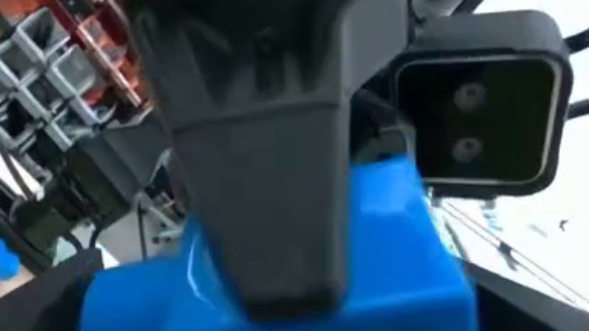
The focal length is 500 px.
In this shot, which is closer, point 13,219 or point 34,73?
point 13,219

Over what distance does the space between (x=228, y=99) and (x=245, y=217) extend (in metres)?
0.03

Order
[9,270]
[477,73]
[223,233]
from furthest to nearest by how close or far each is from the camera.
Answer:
1. [9,270]
2. [477,73]
3. [223,233]

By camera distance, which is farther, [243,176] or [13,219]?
[13,219]

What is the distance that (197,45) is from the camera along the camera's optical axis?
3.69 inches

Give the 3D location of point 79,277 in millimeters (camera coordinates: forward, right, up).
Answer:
(85, -39, -20)

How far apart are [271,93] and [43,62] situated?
2.27m

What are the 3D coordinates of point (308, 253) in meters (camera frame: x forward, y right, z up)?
(0.067, 0.002, -0.012)

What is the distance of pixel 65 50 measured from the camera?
82.29 inches

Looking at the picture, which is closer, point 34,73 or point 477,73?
point 477,73

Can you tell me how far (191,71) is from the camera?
0.295 feet

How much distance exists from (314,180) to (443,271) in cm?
2.2

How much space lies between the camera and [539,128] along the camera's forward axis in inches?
6.39

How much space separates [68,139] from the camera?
75.01 inches

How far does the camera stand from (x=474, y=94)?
0.527 ft

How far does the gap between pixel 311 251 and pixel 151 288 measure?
3.2 centimetres

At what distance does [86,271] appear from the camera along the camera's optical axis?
88 mm

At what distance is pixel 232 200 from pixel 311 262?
1.5cm

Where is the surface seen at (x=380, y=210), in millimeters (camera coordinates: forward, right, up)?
(84, 14, -7)

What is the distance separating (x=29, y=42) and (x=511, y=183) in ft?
7.66

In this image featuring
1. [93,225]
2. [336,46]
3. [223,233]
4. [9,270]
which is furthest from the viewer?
[93,225]

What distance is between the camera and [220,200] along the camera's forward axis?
0.07 meters

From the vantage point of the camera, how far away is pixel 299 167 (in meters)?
0.07
